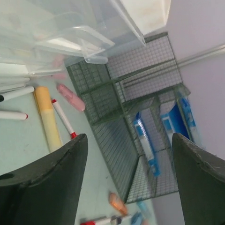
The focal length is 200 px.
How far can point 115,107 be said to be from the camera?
28.18 inches

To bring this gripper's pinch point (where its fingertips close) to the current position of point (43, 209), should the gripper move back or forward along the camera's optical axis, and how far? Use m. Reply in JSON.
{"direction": "back", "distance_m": 0.076}

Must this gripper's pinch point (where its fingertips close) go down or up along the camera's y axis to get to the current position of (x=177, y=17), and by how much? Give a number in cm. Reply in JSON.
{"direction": "up", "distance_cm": 40.4}

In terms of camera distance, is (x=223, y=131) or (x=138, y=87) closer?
(x=223, y=131)

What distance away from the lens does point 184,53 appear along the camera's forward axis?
86.9 centimetres

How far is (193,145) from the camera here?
11.0 cm

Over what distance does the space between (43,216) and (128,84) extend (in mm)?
935

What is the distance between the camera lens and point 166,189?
19.66 inches

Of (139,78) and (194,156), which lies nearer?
(194,156)

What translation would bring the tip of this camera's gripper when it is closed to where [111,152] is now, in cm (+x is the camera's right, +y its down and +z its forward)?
(-1.6, 9.0, 40.5)

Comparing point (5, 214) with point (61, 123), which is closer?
point (5, 214)

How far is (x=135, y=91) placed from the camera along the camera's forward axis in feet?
3.19

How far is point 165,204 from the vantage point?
0.79 m

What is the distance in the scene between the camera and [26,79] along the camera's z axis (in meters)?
0.33

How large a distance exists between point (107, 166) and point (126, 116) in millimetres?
135

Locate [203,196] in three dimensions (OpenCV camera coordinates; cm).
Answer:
(3.7, 3.4, 7.8)

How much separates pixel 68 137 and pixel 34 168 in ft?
1.02

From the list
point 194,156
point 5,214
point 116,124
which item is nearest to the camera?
point 5,214

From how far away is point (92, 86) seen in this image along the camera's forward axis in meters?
0.57

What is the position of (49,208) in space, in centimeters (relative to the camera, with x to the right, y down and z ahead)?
(-2.3, 3.6, 7.7)

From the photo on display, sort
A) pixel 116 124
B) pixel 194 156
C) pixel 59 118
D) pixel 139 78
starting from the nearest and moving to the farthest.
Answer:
1. pixel 194 156
2. pixel 59 118
3. pixel 116 124
4. pixel 139 78

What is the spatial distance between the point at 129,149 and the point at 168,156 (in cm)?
22.4

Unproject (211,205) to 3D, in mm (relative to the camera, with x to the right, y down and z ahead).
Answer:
(36, 34, 70)

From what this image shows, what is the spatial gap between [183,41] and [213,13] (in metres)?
0.15

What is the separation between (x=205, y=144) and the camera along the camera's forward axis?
0.79m

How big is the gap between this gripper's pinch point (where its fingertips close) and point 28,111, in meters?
0.22

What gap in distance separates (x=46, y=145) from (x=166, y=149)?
0.973 ft
